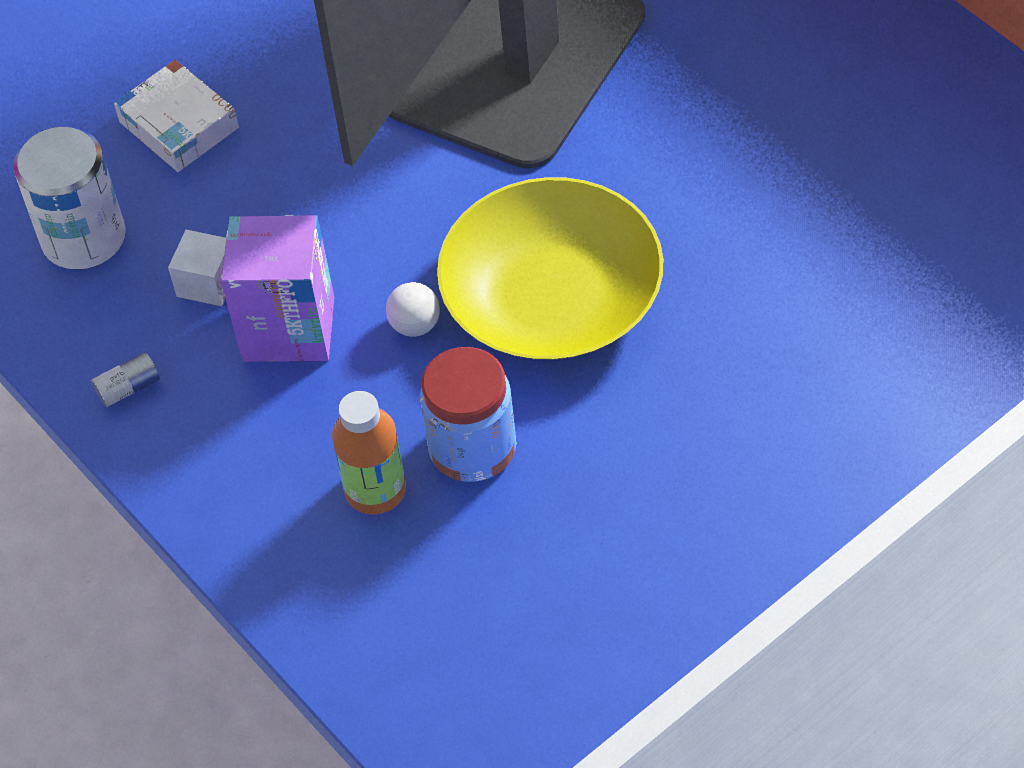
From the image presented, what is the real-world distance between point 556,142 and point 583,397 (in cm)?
26.2

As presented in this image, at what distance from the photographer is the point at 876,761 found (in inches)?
79.39

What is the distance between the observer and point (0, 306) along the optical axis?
2.133 m

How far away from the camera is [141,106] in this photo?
7.259ft

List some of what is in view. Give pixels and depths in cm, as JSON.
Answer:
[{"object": "can", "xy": [70, 197], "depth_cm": 206.6}, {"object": "jar", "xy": [468, 414], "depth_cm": 192.5}]

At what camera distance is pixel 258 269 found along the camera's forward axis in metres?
1.995

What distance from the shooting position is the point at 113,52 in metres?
2.288

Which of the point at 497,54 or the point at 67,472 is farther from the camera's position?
the point at 67,472

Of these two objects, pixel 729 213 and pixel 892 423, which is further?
pixel 729 213

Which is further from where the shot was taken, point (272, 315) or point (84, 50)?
point (84, 50)

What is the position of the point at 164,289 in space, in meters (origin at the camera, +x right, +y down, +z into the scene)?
(-0.295, -0.080, 2.132)

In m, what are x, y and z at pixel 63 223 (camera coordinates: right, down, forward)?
(-0.374, -0.134, 2.091)

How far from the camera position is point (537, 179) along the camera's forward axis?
6.967 feet

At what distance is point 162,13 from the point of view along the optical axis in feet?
7.583

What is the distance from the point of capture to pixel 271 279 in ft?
6.523

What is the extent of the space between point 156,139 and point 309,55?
0.172m

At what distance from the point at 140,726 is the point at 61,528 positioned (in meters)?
0.273

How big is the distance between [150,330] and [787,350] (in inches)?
20.96
